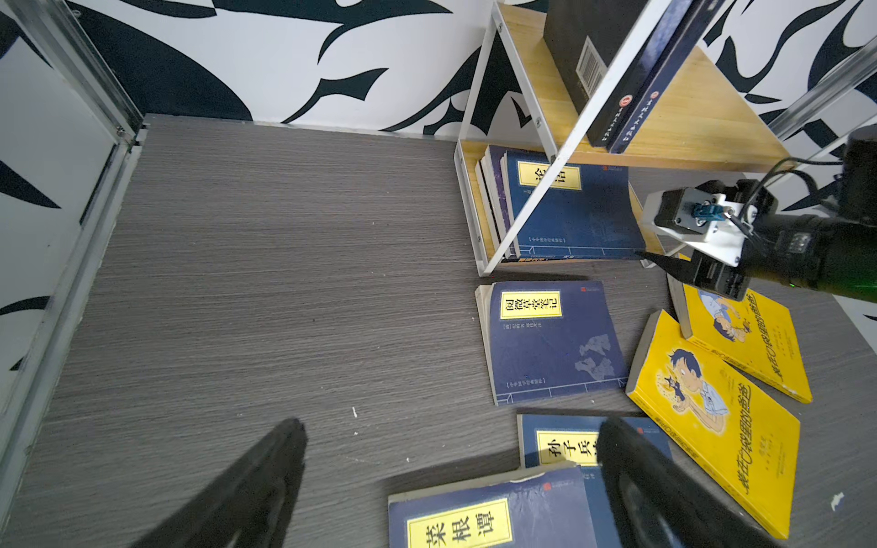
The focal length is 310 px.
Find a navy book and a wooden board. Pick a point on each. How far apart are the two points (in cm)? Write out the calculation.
Navy book: at (522, 507), depth ~ 27.9 cm
Wooden board: at (701, 130), depth ~ 30.0 cm
Gap across the image ~ 37.5 cm
Depth gap = 30.0 - 27.9 = 2.1 cm
Total distance = sqrt(gap across the image**2 + depth gap**2) = sqrt(37.5**2 + 2.1**2) = 37.6 cm
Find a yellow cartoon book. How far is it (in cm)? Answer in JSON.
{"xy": [735, 430], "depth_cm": 37.1}
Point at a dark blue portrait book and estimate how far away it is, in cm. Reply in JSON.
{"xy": [555, 438], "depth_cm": 32.7}
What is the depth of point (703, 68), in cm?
37.1
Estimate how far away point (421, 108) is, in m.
0.501
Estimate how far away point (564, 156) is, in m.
0.228
